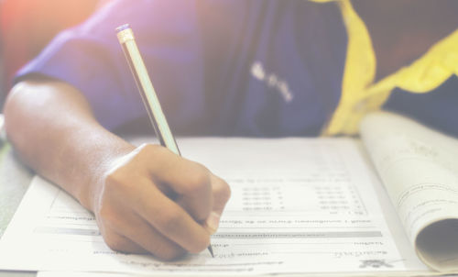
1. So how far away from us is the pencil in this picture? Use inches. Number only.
17.4
